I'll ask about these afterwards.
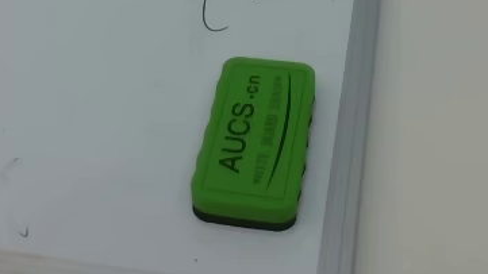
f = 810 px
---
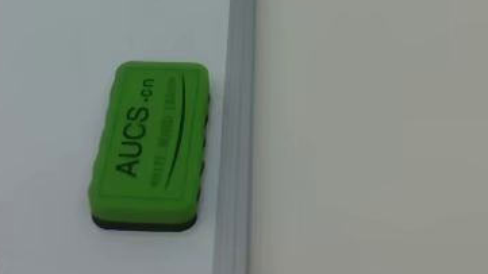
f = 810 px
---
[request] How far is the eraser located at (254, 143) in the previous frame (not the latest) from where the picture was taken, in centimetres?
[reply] 44.8
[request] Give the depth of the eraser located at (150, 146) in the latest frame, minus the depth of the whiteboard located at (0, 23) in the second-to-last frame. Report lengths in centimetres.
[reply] -11.9
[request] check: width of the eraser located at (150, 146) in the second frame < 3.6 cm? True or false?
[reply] false
